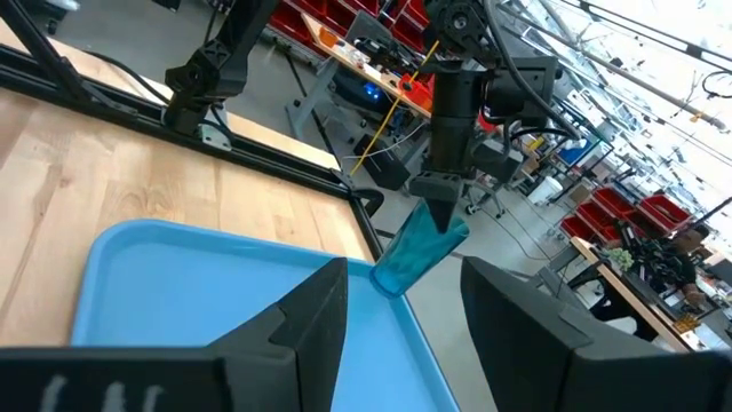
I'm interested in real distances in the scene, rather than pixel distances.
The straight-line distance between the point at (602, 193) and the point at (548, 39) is 224 cm.
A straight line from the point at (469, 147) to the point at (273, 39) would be 453 cm long.
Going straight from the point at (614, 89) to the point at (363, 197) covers 530 cm.
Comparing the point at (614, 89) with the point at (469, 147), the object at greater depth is the point at (614, 89).
